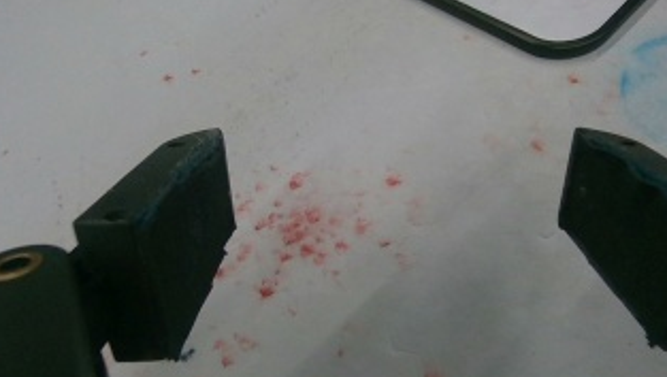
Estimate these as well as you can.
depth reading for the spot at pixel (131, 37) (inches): 8.6
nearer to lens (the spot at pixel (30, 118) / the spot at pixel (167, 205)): spot at pixel (167, 205)
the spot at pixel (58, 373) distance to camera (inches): 2.1
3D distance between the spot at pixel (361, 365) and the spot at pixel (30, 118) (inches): 7.0
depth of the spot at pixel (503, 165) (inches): 5.4
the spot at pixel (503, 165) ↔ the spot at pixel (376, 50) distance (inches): 2.7
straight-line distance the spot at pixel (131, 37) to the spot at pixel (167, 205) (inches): 6.6
